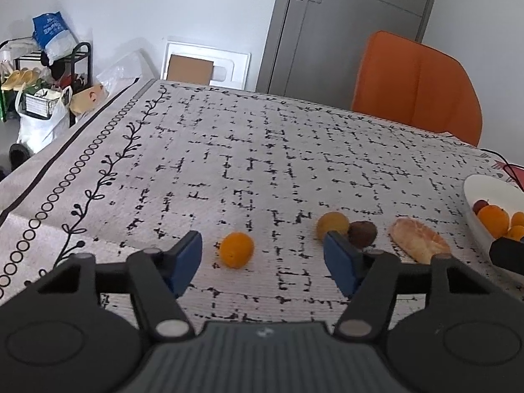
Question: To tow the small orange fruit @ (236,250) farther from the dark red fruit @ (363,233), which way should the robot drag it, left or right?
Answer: Left.

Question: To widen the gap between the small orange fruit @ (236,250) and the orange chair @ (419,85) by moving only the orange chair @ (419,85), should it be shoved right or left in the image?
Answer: Right.

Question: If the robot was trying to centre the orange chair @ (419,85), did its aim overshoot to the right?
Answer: No.

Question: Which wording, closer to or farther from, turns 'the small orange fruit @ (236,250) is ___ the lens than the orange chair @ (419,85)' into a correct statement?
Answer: Closer to.

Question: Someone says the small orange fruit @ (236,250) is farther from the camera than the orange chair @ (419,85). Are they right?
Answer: No.

